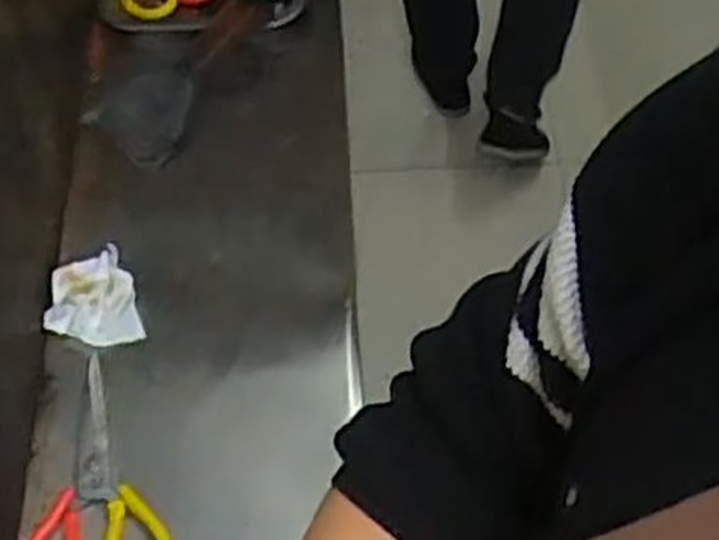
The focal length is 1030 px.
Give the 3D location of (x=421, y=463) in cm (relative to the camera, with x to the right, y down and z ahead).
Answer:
(2.8, 8.7, 45.8)

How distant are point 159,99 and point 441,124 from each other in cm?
138.7

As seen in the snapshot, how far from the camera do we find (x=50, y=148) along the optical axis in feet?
3.040

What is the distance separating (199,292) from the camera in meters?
0.888

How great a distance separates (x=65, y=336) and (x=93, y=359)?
0.032 metres

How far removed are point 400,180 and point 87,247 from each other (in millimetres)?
1043

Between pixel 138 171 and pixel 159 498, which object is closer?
pixel 159 498

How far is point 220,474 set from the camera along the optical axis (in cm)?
78.5

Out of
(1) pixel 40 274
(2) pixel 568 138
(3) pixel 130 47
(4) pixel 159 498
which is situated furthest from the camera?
(2) pixel 568 138

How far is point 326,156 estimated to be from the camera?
98.3 centimetres

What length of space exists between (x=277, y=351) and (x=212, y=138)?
0.222 m

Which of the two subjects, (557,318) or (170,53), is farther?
(170,53)

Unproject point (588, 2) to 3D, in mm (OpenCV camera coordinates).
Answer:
(418, -490, 1865)

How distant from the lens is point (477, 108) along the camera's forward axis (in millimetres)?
2263

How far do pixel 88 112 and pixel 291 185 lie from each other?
20.9 cm

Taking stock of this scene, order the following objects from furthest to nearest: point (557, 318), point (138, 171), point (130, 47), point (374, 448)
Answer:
point (130, 47) > point (138, 171) > point (374, 448) > point (557, 318)

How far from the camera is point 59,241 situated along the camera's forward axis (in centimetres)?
89.3

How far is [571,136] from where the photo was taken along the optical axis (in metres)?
1.901

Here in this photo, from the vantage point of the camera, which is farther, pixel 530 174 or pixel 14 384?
pixel 530 174

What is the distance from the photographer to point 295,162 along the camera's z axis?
0.972m

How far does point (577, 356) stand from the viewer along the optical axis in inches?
13.54

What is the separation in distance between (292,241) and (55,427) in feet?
0.856

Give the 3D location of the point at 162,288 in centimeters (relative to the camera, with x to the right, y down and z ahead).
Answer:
(-16.5, 1.6, 88.2)
